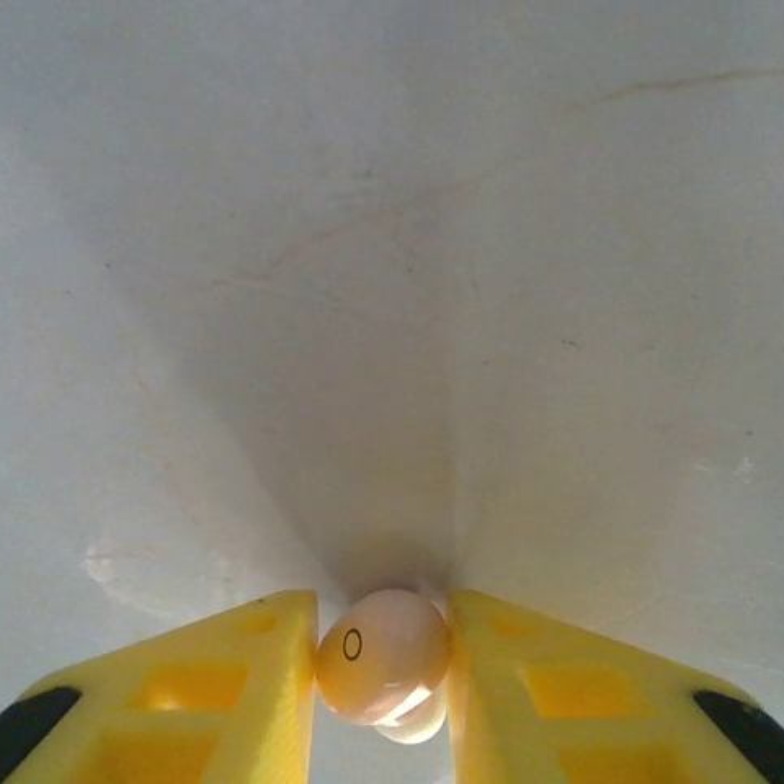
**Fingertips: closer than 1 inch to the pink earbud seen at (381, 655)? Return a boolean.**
true

